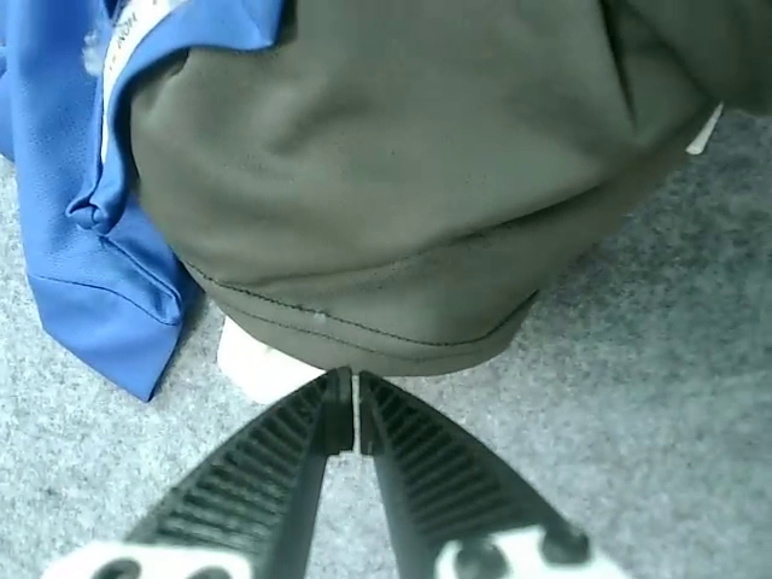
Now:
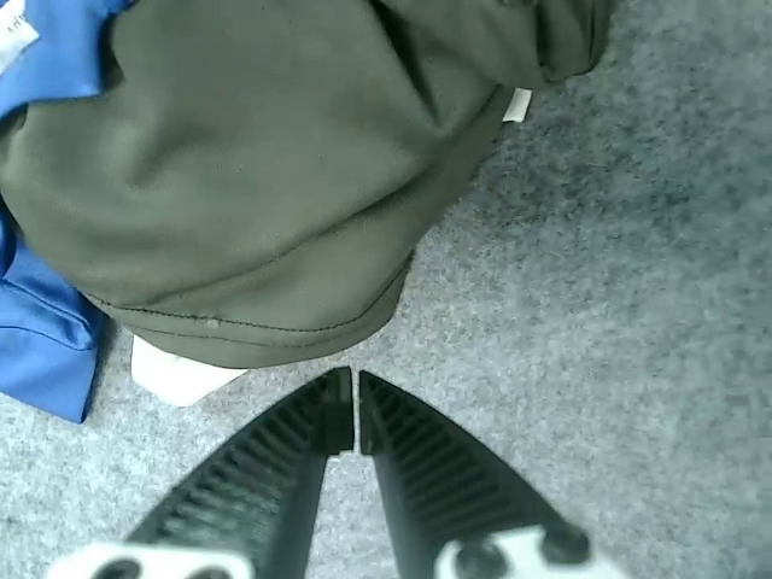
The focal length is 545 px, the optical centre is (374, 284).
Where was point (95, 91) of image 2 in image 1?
[267, 43]
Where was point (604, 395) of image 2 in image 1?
[745, 477]
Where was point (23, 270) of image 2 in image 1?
[128, 231]
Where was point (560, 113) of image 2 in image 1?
[742, 152]
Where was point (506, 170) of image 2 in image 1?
[667, 205]
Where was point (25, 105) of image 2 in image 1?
[187, 49]
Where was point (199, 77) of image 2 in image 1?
[377, 45]
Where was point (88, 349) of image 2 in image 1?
[174, 324]
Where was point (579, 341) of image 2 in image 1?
[723, 411]
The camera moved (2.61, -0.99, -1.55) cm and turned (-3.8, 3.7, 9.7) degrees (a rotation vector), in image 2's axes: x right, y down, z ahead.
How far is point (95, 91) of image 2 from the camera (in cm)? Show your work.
Same point in image 1: (267, 43)
Lens distortion: small
Corrected for the turn = (267, 43) rotated by (3.8, -3.7, -9.7) degrees = (182, 20)
Parallax in x = 182 - 95 = 87 px
Pixels from centre = 182 - 374 = -192 px
Depth = (focal length * move right - pixels from centre * move ahead) / parallax = (545 * 2.61 - (-192) * (-1.55)) / 87 = (1422.45 - 297.6) / 87 = 1124.85 / 87 = 12.9 cm
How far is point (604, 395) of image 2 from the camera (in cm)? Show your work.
Same point in image 1: (745, 477)
Lens distortion: small
Corrected for the turn = (745, 477) rotated by (3.8, -3.7, -9.7) degrees = (712, 372)
Parallax in x = 712 - 604 = 108 px
Pixels from centre = 712 - 374 = 338 px
Depth = (focal length * move right - pixels from centre * move ahead) / parallax = (545 * 2.61 - 338 * (-1.55)) / 108 = (1422.45 - (-523.9)) / 108 = 1946.35 / 108 = 18.0 cm
